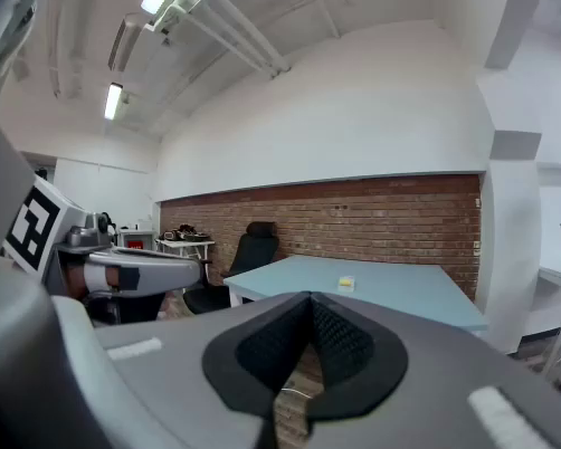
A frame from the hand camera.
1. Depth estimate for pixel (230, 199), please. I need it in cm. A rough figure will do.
Close to 217 cm.
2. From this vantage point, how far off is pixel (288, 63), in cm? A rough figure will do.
It's roughly 148 cm from the lens.
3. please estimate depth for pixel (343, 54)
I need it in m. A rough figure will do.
Looks like 1.10 m.
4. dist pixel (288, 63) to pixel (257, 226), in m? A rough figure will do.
~1.94 m
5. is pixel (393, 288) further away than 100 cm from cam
no
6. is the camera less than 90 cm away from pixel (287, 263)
no
